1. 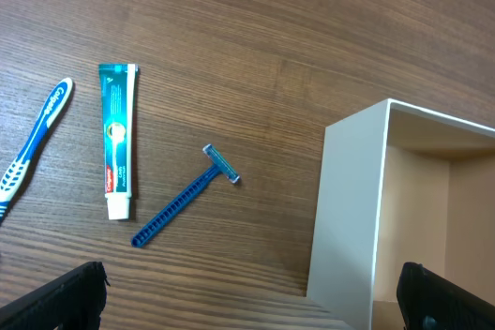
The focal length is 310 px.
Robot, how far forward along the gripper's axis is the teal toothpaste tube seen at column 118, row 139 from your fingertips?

To be level with the teal toothpaste tube seen at column 118, row 139, the gripper must still advance 7.0 in.

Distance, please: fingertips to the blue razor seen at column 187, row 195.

Straight-line range from the fingertips to the blue razor seen at column 187, row 195: 7.8 in.

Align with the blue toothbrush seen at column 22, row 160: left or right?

Relative to my fingers, the blue toothbrush seen at column 22, row 160 is on my left.

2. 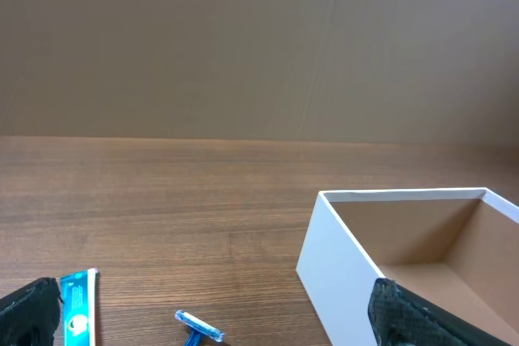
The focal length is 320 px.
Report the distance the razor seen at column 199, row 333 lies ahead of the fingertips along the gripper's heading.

For the fingertips to be even with the razor seen at column 199, row 333, the arm must advance 4.4 in.

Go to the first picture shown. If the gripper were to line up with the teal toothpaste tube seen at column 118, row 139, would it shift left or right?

The side of the gripper that the teal toothpaste tube seen at column 118, row 139 is on is the left.

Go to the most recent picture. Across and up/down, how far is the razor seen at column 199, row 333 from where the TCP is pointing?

To face the razor seen at column 199, row 333 head-on, the hand should translate 0.5 in to the left and 6.3 in down.

